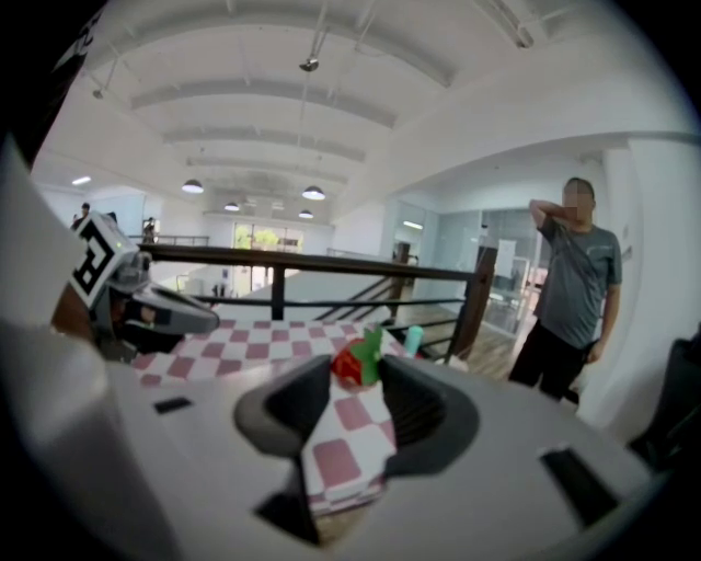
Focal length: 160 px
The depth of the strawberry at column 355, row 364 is 0.3 feet.
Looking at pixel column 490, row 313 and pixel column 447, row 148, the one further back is pixel column 490, row 313.
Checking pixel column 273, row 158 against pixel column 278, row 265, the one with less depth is pixel column 278, row 265.
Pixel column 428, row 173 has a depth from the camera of 6.0 feet.
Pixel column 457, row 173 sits 5.1 feet from the camera.
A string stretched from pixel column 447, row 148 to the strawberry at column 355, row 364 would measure 7.9 feet.
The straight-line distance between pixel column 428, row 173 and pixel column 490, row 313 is 9.1 feet.
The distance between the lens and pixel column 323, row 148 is 11.4 feet.
